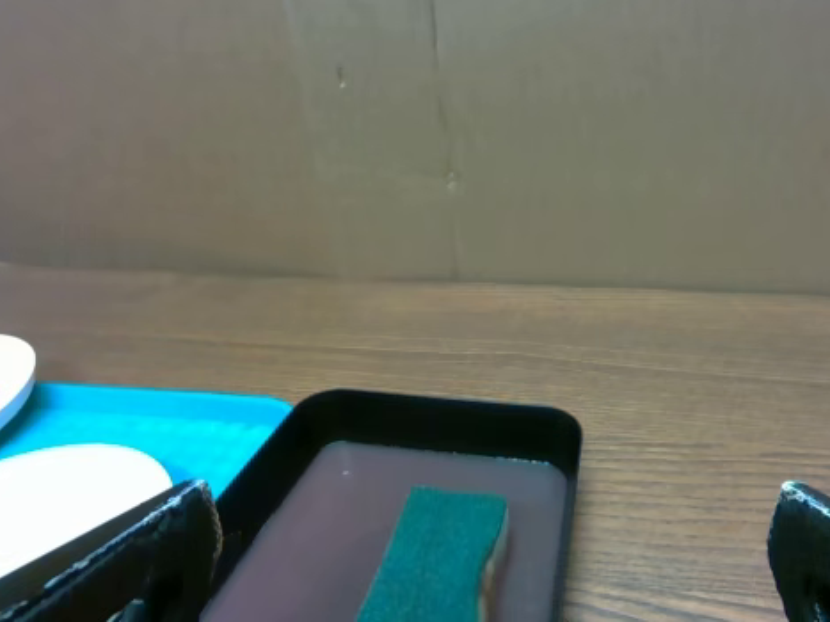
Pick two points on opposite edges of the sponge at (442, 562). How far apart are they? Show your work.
Actual span ≈ 5.2 cm
Edge pixels: (388, 547), (491, 576)
Span in the image = sqrt((491 - 388)^2 + (576 - 547)^2) = 107 px
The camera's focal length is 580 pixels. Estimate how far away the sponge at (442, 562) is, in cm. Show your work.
Distance = focal length * actual span / span in the image = 580 * 5.2 / 107 = 28.2 cm
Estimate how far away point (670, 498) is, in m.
0.340
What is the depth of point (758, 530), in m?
0.315
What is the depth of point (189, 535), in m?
0.087
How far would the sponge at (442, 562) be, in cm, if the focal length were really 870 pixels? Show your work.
Distance = focal length * actual span / span in the image = 870 * 5.2 / 107 = 42.3 cm
